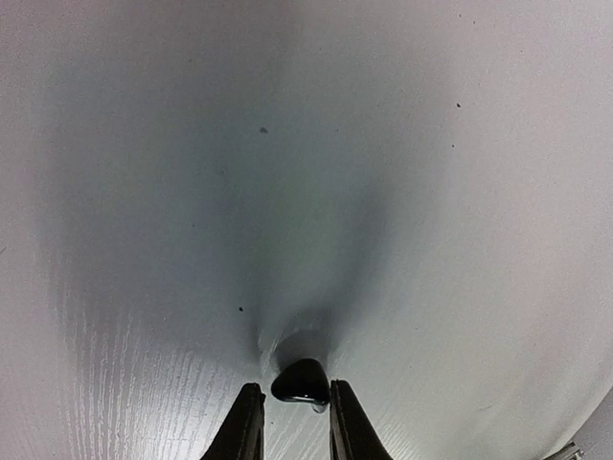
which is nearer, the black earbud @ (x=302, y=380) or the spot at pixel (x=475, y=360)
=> The black earbud @ (x=302, y=380) is closest.
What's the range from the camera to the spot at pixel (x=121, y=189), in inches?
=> The spot at pixel (x=121, y=189) sits about 2.9in away.
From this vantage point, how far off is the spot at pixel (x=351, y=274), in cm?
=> I'd estimate 9.6cm.
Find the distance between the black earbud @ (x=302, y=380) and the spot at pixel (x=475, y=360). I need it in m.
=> 0.091m
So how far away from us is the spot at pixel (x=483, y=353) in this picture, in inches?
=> The spot at pixel (x=483, y=353) sits about 5.2in away.
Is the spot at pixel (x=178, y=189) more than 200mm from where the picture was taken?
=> no
